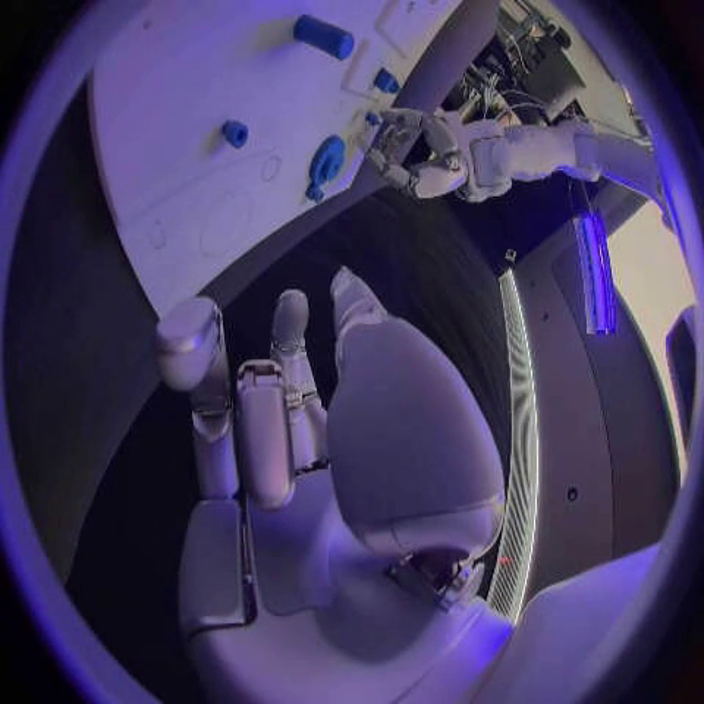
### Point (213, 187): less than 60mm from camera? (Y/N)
N.

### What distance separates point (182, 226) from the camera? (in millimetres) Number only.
121

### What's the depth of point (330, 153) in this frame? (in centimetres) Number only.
22.5

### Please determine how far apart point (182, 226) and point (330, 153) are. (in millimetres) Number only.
208

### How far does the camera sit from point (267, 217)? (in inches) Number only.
9.1

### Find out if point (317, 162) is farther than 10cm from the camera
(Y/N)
Y.

